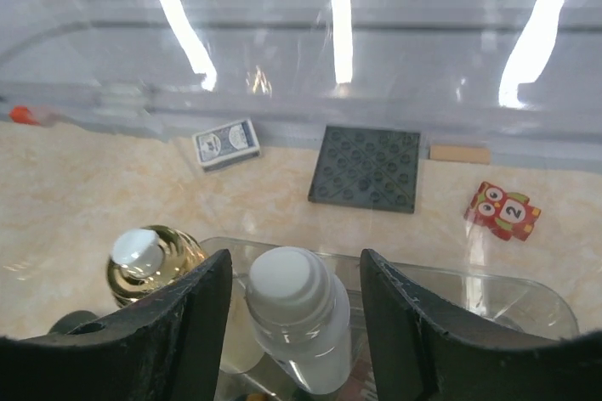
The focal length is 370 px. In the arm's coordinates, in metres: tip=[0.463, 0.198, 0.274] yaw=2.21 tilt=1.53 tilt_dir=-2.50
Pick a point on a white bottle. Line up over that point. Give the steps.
White bottle: at (297, 297)
Where the gripper would land: (333, 388)
Error right in the picture: about 0.002 m
Error up in the picture: about -0.023 m, ignoring height (the point only appears above the landing spot because of the viewpoint)
Picture right, in the arm's axes = (cos(yaw), sin(yaw)) = (cos(2.21), sin(2.21)) = (-0.597, 0.803)
Picture up, in the arm's axes = (-sin(yaw), cos(yaw)) = (-0.803, -0.597)
Move = error right * picture right + error up * picture up = 0.002 * (-0.597, 0.803) + (-0.023) * (-0.803, -0.597) = (0.017, 0.015) m
New position = tip + move = (0.463, 0.198) + (0.017, 0.015) = (0.480, 0.213) m
Distance to move = sqrt(0.017^2 + 0.015^2) = 0.023 m
Lined up already (within 0.02 m)? 0.023 >= 0.02, so no
